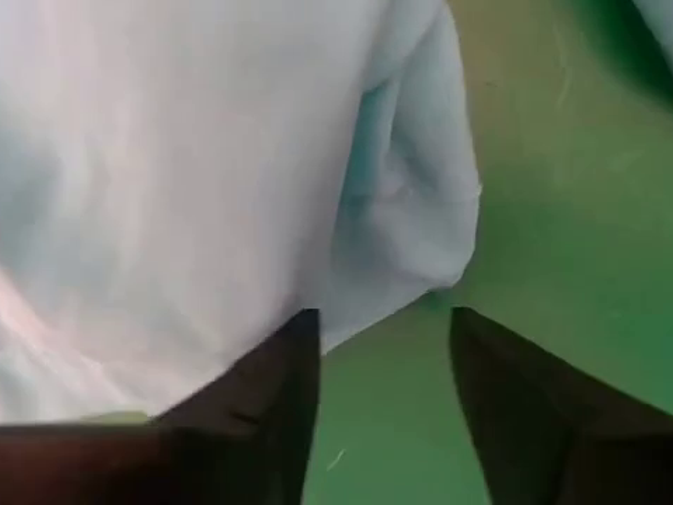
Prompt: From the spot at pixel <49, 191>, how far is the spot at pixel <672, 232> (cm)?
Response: 16.0 cm

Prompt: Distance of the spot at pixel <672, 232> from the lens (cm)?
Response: 11.8 cm

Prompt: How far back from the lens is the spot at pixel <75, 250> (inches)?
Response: 4.6 in

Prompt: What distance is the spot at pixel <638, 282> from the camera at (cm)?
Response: 12.3 cm

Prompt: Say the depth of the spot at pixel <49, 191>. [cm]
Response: 11.2 cm

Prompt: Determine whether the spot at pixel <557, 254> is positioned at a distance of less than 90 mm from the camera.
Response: No

